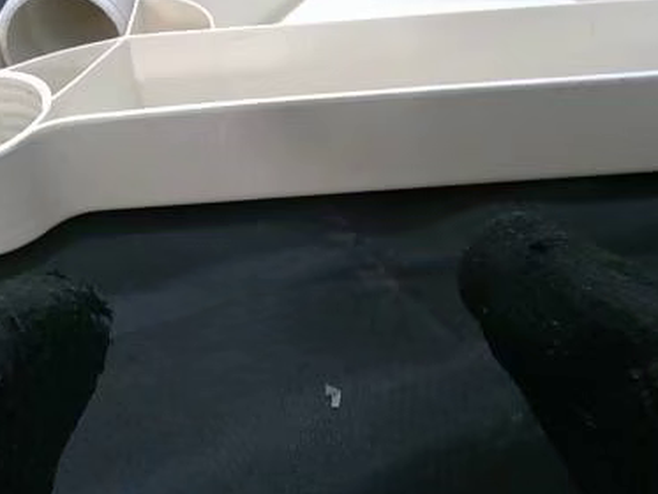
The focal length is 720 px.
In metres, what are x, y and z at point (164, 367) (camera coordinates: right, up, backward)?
(-0.040, -0.029, -0.173)

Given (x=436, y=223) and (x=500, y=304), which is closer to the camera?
(x=500, y=304)

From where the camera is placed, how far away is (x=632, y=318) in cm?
7.2

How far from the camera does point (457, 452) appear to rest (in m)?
0.16

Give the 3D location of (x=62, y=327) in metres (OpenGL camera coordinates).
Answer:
(-0.033, -0.010, -0.086)

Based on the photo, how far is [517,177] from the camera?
22.1cm

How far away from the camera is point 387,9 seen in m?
0.32

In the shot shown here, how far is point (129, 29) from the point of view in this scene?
234 millimetres

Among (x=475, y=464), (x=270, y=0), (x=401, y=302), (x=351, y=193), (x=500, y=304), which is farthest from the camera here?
(x=270, y=0)

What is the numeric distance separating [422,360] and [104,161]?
0.336ft

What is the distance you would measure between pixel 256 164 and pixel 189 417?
7.8 cm

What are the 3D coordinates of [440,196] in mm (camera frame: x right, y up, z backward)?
(33, 15, -219)

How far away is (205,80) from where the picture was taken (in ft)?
0.78

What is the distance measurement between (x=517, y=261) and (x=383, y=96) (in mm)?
118

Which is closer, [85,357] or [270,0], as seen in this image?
[85,357]

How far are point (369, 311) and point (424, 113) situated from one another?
6.0 centimetres

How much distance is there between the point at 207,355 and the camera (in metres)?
0.17

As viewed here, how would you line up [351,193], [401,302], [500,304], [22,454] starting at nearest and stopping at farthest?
[22,454], [500,304], [401,302], [351,193]

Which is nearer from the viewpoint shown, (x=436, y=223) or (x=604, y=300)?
(x=604, y=300)

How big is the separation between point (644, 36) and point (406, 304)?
134mm

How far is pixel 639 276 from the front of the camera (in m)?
0.08

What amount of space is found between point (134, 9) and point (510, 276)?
197 mm

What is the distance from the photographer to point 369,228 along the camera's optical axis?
8.23 inches
